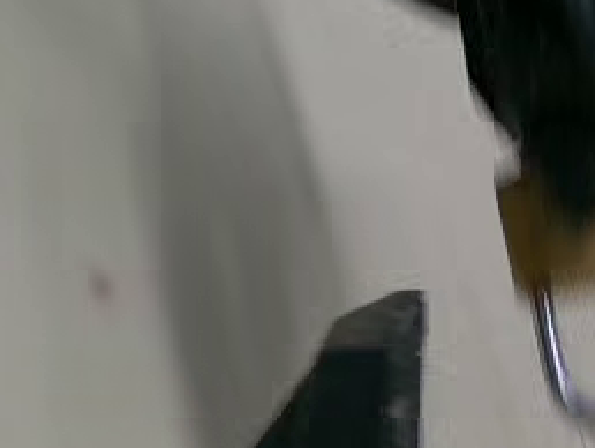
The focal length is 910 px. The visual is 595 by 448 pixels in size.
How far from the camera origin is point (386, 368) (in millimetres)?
77

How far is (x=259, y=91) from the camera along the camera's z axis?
27.8 centimetres

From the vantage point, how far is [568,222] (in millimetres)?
128

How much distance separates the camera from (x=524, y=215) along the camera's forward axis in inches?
5.22

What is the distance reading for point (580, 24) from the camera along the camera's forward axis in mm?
128

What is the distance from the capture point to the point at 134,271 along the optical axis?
0.205 meters

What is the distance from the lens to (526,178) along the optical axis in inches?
5.21

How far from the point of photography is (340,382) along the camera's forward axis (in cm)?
7.7
